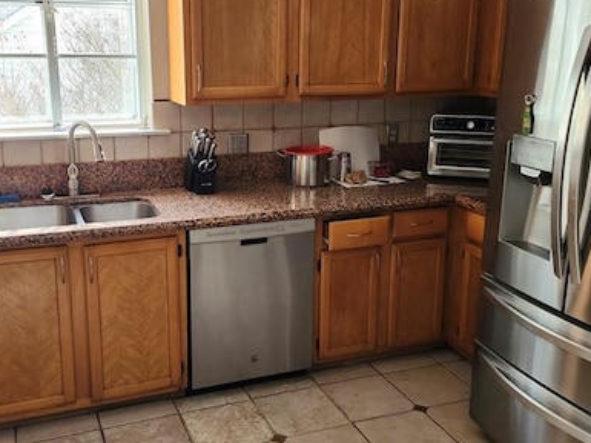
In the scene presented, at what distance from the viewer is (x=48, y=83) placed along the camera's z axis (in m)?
3.02

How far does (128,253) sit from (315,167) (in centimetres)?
112

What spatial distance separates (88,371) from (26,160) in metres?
1.05

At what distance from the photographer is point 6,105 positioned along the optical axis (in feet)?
9.76

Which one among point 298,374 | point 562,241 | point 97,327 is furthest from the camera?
point 298,374

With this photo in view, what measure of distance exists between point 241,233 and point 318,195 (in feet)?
1.78

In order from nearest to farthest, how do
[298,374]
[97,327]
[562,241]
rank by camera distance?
1. [562,241]
2. [97,327]
3. [298,374]

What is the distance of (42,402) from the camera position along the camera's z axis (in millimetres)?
2675

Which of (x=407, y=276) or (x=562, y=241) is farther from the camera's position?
(x=407, y=276)

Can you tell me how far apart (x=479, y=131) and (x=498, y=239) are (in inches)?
41.5

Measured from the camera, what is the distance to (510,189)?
7.88 ft

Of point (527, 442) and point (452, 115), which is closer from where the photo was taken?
point (527, 442)

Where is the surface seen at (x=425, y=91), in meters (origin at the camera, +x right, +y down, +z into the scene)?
(0.68, -0.68, 3.37)

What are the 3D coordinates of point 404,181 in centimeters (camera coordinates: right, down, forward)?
(59, -22, 350)

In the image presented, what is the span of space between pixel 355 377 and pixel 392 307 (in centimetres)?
40

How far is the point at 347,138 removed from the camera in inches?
140

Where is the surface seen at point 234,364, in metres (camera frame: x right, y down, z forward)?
(-0.29, 0.66, 2.97)

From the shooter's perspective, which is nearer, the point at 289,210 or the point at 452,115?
the point at 289,210

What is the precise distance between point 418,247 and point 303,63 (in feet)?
3.52

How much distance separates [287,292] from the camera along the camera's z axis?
299 cm

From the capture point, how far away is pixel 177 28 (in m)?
2.91

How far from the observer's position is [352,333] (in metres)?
3.22

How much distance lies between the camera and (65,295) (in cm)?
260
